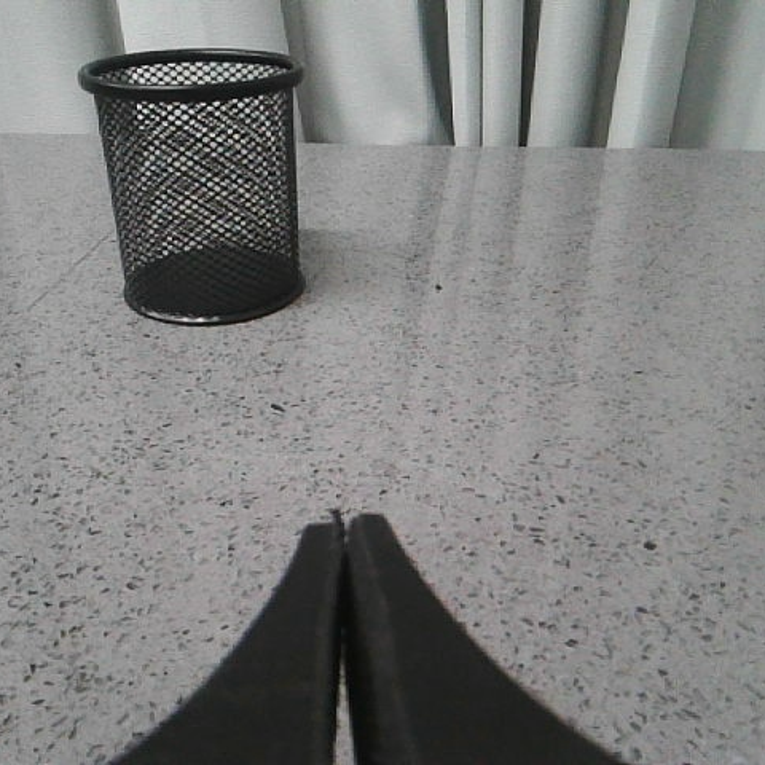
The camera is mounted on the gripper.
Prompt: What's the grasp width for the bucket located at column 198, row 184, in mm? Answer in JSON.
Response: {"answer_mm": 78}

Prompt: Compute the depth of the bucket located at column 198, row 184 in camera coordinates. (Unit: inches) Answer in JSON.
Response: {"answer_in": 12.3}

